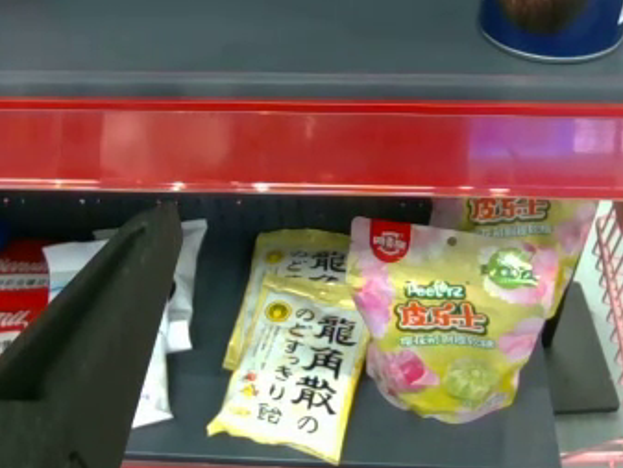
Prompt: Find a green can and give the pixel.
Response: There isn't a green can in this view.

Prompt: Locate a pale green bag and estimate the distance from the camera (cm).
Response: (x=459, y=311), 49.6cm

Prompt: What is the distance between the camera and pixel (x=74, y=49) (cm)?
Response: 28.3cm

